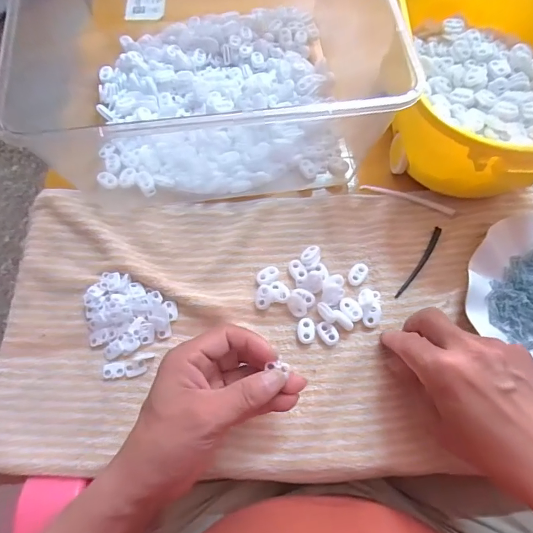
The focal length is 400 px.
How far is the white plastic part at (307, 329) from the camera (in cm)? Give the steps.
Endpoints: (306, 317), (306, 344)
Physical span ≈ 2.4 cm
Span in pixels = 344 − 317 = 27 px
Depth = focal length × physical span / span in pixels = 400 × 2.4 / 27 = 35.6 cm
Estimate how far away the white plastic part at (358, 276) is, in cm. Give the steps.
Endpoints: (357, 263), (357, 286)
Physical span ≈ 2.1 cm
Span in pixels = 286 − 263 = 23 px
Depth = focal length × physical span / span in pixels = 400 × 2.1 / 23 = 36.5 cm
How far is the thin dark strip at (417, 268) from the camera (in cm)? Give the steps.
Endpoints: (439, 227), (398, 297)
Physical span ≈ 7.7 cm
Span in pixels = √((439 − 398)² + (297 − 227)²) = 81 px
Depth = focal length × physical span / span in pixels = 400 × 7.7 / 81 = 38.0 cm
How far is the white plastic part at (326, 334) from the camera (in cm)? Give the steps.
Endpoints: (320, 322), (335, 344)
Physical span ≈ 2.4 cm
Span in pixels = √((335 − 320)² + (344 − 322)²) = 27 px
Depth = focal length × physical span / span in pixels = 400 × 2.4 / 27 = 35.6 cm
